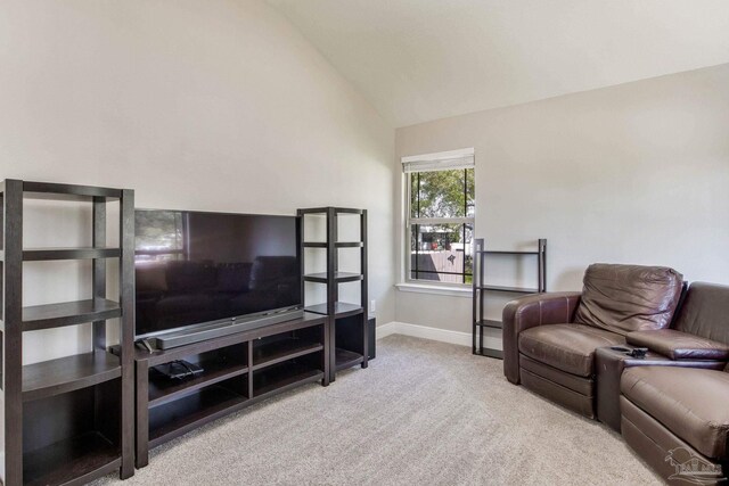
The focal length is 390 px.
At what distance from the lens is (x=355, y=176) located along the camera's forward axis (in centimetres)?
394

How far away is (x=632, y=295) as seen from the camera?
2795 mm

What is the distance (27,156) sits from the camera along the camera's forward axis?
6.37ft

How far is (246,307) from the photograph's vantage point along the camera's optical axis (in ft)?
8.83

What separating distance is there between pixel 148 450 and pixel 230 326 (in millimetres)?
766

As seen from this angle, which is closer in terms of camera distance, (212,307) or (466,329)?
(212,307)

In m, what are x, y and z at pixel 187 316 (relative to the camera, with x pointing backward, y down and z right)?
(-2.35, 0.45, -1.07)

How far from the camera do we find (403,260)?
4.52 metres

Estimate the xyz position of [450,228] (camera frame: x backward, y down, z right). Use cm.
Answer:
(-423, -16, 93)

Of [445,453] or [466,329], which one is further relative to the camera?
[466,329]

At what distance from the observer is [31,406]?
192 centimetres

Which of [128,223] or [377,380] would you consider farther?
[377,380]

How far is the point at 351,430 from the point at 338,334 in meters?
1.28

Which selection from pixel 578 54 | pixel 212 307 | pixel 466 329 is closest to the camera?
pixel 212 307

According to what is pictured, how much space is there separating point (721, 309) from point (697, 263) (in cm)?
62

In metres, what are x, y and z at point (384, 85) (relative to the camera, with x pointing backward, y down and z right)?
(-3.82, -1.54, 0.20)

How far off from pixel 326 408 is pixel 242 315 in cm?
83

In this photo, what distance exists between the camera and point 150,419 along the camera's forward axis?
2213 millimetres

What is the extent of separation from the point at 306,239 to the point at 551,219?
220cm

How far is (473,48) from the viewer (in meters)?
3.10

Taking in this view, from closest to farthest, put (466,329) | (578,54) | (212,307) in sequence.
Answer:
(212,307)
(578,54)
(466,329)

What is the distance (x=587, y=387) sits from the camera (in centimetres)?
238

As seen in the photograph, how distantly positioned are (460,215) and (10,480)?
148 inches
